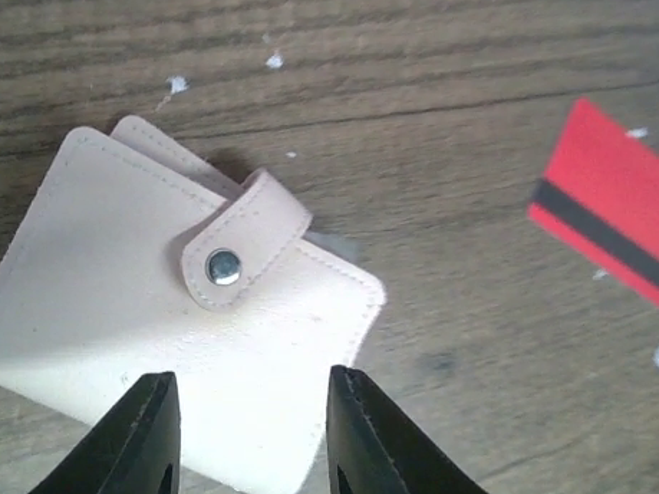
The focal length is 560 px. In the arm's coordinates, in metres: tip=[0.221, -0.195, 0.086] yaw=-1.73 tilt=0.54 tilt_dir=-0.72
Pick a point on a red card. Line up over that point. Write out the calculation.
Red card: pixel (610, 200)
Spot straight below the gripper: (185, 329)
Error right in the image ≈ 0.178 m
Error up in the image ≈ 0.035 m
Image right, in the arm's axes = (cos(yaw), sin(yaw)) = (cos(-1.73), sin(-1.73)) = (-0.159, -0.987)
Image up, in the arm's axes = (-sin(yaw), cos(yaw)) = (0.987, -0.159)
Move = error right · image right + error up · image up = 0.178 · (-0.159, -0.987) + 0.035 · (0.987, -0.159) = (0.006, -0.181) m
Target = tip + move = (0.221, -0.195) + (0.006, -0.181) = (0.227, -0.376) m
Length of the move = √(0.006² + (-0.181)²) = 0.181 m
Lined up before the move (within 0.02 m)? 0.181 ≥ 0.02, so no
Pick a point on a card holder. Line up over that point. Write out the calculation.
Card holder: pixel (148, 264)
Spot straight below the gripper: (185, 329)
Error right in the image ≈ -0.010 m
Error up in the image ≈ 0.018 m
Image right, in the arm's axes = (cos(yaw), sin(yaw)) = (cos(-1.73), sin(-1.73)) = (-0.159, -0.987)
Image up, in the arm's axes = (-sin(yaw), cos(yaw)) = (0.987, -0.159)
Move = error right · image right + error up · image up = -0.010 · (-0.159, -0.987) + 0.018 · (0.987, -0.159) = (0.019, 0.007) m
Target = tip + move = (0.221, -0.195) + (0.019, 0.007) = (0.240, -0.188) m
Length of the move = √(0.019² + 0.007²) = 0.02025 m
Lined up before the move (within 0.02 m)? 0.02025 ≥ 0.02, so no
